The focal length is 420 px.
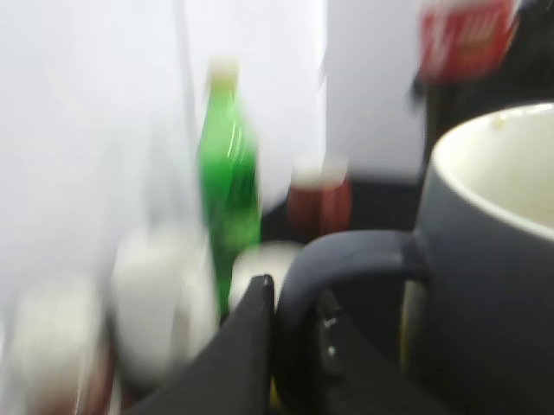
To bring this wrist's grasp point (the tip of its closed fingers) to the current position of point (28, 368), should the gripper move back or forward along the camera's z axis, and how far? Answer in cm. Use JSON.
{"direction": "forward", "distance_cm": 20.8}

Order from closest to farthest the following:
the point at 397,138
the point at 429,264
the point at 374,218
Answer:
1. the point at 429,264
2. the point at 374,218
3. the point at 397,138

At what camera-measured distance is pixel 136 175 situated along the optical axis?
0.51 metres

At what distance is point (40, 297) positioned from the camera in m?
0.39

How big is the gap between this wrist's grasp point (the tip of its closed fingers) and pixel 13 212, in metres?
0.34

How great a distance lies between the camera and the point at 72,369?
1.090 feet

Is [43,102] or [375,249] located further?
[43,102]

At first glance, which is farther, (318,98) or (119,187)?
(318,98)

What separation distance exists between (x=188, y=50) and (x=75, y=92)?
0.20 meters

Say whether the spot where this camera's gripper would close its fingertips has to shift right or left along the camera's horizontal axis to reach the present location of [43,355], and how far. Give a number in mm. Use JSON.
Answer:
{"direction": "left", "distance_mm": 188}

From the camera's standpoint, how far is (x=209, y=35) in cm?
62.5

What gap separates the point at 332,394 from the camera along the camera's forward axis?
0.07 m

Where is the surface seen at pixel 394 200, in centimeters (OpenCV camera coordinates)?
(21.1, 1.4, 76.8)

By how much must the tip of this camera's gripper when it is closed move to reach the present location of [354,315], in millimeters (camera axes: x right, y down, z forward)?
(82, 102, 345)

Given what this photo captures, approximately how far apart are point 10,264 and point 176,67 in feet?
1.04

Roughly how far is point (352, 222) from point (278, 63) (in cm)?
32.9

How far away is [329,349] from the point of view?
0.08m

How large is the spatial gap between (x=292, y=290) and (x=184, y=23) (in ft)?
1.83

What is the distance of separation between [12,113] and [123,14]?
183 mm

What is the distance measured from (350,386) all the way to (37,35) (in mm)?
421

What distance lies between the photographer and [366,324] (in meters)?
0.45

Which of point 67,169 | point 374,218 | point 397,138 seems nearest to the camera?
point 67,169

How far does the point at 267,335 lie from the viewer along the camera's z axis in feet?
0.31

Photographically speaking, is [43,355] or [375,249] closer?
[375,249]

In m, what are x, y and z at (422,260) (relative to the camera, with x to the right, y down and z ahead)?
(0.031, 0.015, 0.092)

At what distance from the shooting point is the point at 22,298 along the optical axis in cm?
37.6

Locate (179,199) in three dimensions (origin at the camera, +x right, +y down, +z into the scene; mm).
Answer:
(-136, 9, 593)
